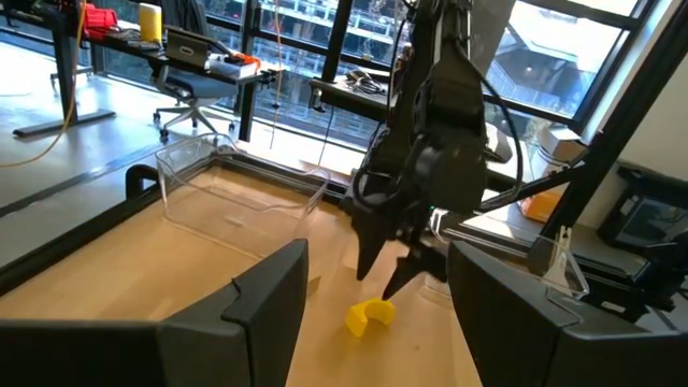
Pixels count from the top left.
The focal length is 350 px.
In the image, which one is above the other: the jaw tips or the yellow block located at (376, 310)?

In the image, the jaw tips are above the yellow block located at (376, 310).

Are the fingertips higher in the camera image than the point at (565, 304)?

Yes.

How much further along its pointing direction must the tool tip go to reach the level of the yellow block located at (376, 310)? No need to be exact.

About 306 millimeters along the axis.

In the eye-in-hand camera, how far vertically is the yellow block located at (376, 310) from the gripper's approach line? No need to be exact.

Roughly 259 millimeters down.

